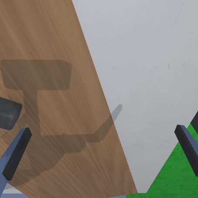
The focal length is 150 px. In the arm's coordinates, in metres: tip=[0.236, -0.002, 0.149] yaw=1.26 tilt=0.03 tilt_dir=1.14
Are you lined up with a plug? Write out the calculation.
Plug: at (0, 112)
Going straight down, the gripper lands at: (100, 75)
Error right in the picture ≈ -0.110 m
Error up in the picture ≈ -0.030 m
Picture right, in the arm's axes = (cos(yaw), sin(yaw)) = (cos(1.26), sin(1.26)) = (0.306, 0.952)
Picture up, in the arm's axes = (-sin(yaw), cos(yaw)) = (-0.952, 0.306)
Move = error right × picture right + error up × picture up = -0.110 × (0.306, 0.952) + (-0.030) × (-0.952, 0.306) = (-0.005, -0.114) m
New position = tip + move = (0.236, -0.002) + (-0.005, -0.114) = (0.231, -0.116) m
Distance to move = √((-0.005)² + (-0.114)²) = 0.114 m
Lined up (within 0.02 m)? 0.114 ≥ 0.02, so no
